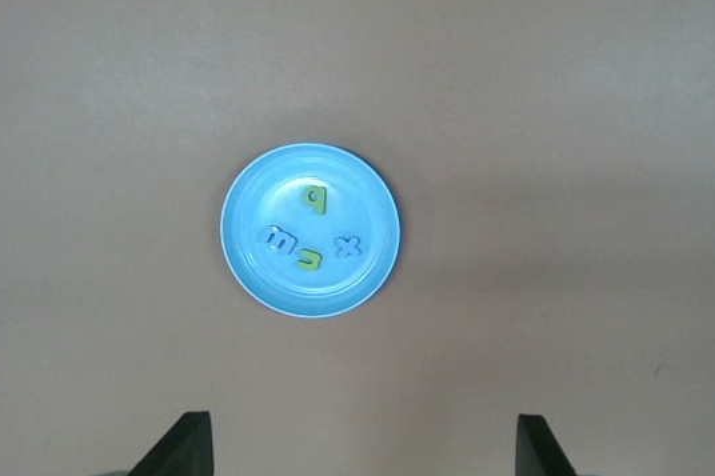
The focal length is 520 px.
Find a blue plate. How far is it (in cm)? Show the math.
Pixel: (310, 228)
Endpoints: (220, 230), (399, 230)
Span in the image = 399 - 220 = 179 px
True span ~ 19.9 cm
Distance from the camera = focal length * true span / span in the image = 520 * 19.9 / 179 = 57.8 cm
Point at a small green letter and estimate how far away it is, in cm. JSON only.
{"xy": [314, 195], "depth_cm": 58.8}
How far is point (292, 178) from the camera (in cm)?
58.2
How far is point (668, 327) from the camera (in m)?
0.652
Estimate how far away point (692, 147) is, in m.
0.603
